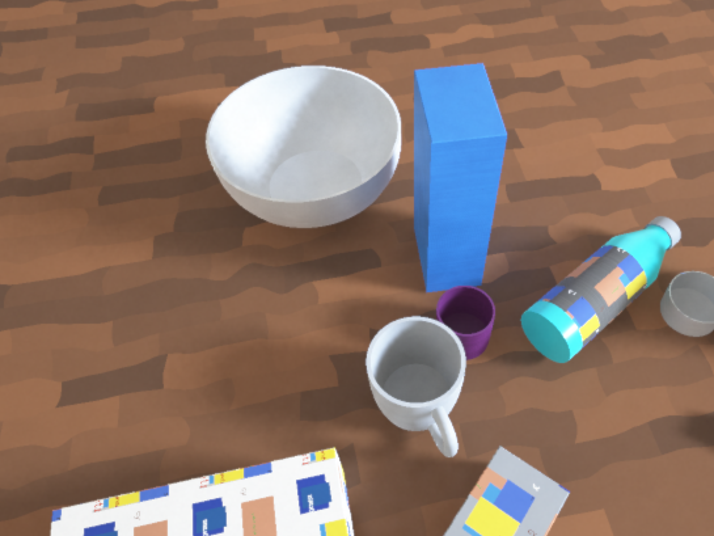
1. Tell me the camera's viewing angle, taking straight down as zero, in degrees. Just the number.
35
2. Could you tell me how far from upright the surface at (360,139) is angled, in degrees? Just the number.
45
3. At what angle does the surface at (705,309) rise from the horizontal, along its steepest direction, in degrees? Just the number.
0
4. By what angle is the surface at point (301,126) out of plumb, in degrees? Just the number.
44
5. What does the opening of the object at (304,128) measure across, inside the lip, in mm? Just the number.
172
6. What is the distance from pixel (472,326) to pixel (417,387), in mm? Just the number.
75
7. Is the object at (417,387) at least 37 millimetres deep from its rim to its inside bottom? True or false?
true
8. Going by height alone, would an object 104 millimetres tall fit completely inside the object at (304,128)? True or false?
false
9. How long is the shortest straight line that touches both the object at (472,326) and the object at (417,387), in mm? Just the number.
9
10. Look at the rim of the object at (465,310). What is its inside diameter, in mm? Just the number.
44
